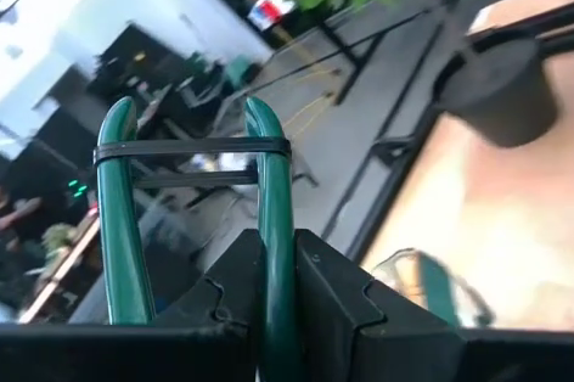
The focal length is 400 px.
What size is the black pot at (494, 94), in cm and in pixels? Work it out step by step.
True size ≈ 13.8 cm
Edges: (476, 39), (509, 146)
Apparent size = sqrt((509 - 476)^2 + (146 - 39)^2) = 112 px
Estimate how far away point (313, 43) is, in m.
4.21
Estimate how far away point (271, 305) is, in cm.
8.4
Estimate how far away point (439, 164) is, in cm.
54.4
